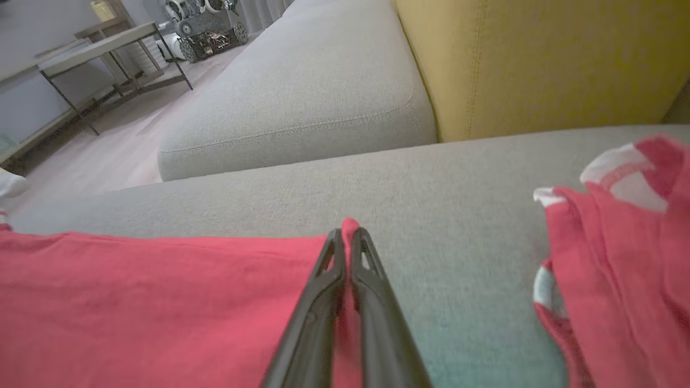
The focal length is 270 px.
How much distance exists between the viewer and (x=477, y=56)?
0.329 m

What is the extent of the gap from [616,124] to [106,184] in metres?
1.752

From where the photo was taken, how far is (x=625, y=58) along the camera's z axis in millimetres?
294

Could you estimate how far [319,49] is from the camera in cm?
64.5

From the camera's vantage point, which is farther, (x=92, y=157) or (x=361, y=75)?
(x=92, y=157)

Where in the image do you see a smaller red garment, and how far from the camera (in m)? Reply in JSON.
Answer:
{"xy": [609, 259], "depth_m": 0.103}

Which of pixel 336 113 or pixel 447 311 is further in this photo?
pixel 336 113

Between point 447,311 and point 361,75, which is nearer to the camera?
point 447,311

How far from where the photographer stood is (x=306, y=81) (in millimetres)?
519

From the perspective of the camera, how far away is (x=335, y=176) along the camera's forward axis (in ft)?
0.906

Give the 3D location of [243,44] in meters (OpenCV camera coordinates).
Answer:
(-1.075, -1.807, 2.759)

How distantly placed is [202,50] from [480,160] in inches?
129.98

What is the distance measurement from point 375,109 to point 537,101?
0.228m

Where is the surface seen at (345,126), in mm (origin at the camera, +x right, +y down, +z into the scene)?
(1, -150, 448)

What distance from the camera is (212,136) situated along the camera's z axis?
49.7 cm

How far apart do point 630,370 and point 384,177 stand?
0.205 m

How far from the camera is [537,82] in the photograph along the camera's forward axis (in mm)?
327

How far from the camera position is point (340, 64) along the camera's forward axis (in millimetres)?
548
